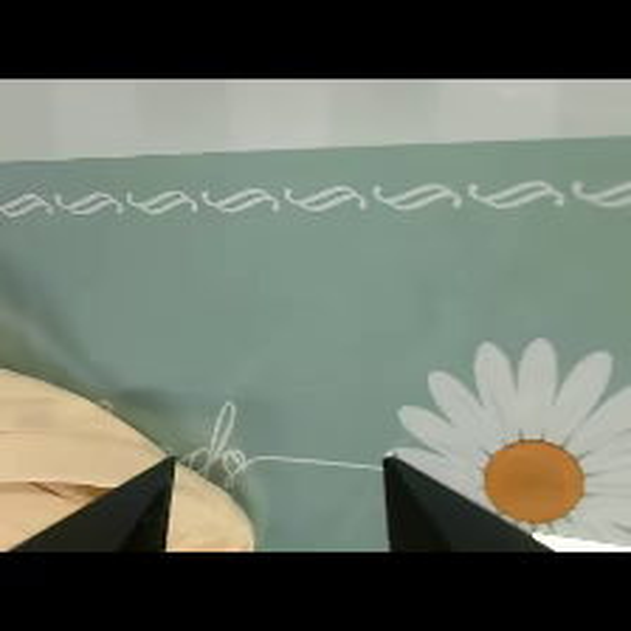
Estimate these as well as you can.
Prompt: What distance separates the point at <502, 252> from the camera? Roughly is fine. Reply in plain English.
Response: The point at <502, 252> has a depth from the camera of 25 cm.

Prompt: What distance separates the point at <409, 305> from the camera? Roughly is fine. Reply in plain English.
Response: The point at <409, 305> has a depth from the camera of 27 cm.

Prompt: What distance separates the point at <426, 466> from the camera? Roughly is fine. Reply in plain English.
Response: The point at <426, 466> has a depth from the camera of 29 cm.

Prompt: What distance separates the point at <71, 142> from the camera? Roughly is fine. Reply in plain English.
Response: The point at <71, 142> has a depth from the camera of 28 cm.

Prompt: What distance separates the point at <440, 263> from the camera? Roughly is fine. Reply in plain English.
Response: The point at <440, 263> has a depth from the camera of 26 cm.

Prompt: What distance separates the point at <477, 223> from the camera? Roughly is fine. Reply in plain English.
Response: The point at <477, 223> has a depth from the camera of 25 cm.

